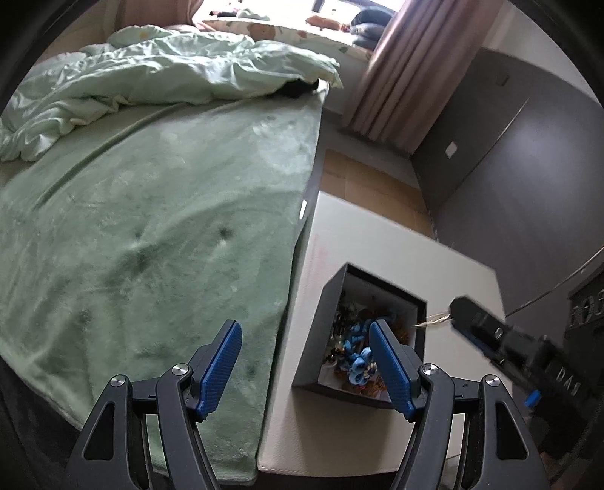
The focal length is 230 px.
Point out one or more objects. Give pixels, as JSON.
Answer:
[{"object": "black jewelry box", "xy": [328, 297]}]

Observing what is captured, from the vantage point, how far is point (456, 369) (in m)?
0.253

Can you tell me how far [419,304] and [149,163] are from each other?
409 mm

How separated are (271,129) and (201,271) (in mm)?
335

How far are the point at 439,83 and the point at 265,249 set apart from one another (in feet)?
5.260

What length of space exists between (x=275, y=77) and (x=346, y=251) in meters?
0.505

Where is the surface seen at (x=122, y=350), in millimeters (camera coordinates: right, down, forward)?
(-170, 83, 157)

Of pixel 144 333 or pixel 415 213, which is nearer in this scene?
pixel 144 333

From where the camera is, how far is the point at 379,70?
3.287 ft

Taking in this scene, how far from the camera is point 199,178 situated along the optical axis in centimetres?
28.7

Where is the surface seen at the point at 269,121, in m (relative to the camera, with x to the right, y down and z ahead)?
(-0.074, -0.300, 0.428)

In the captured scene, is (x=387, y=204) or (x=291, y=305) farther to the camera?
(x=387, y=204)

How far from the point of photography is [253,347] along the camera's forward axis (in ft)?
0.669

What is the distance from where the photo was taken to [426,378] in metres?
0.068

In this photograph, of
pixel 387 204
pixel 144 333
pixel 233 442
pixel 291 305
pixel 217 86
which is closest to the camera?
pixel 233 442

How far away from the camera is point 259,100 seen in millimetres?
470

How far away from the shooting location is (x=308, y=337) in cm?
22.1

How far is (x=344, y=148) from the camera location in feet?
4.301
